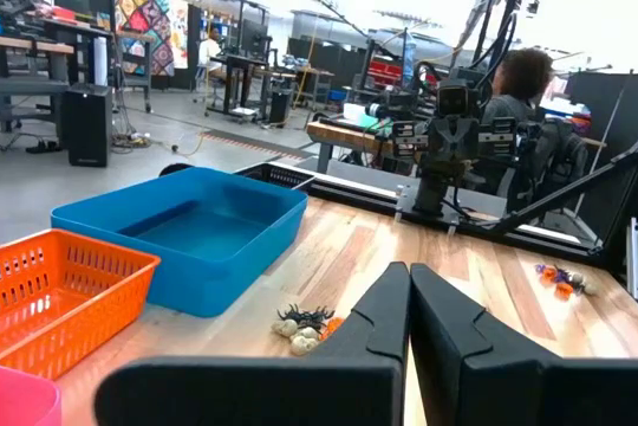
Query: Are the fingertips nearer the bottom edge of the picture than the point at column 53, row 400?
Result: No.
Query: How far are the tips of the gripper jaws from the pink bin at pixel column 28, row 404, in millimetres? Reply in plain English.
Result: The pink bin at pixel column 28, row 404 lies roughly 226 millimetres from the fingertips.
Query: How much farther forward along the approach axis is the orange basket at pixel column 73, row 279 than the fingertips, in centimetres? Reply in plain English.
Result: The remaining forward travel before the fingers are even with the orange basket at pixel column 73, row 279 is 22.7 centimetres.
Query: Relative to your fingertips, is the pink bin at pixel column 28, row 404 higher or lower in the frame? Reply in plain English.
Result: The pink bin at pixel column 28, row 404 is lower in the frame.
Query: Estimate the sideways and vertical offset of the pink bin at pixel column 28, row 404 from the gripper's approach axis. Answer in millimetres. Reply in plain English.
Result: The sideways and vertical offset from the gripper's axis to the pink bin at pixel column 28, row 404 is 192 millimetres to the left and 105 millimetres down.
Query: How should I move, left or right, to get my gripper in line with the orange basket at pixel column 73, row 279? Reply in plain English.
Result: With respect to the fingers, the orange basket at pixel column 73, row 279 is located on the left.
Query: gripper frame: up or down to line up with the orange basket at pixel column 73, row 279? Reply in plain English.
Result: In gripper coordinates, the vertical direction toward the orange basket at pixel column 73, row 279 is down.
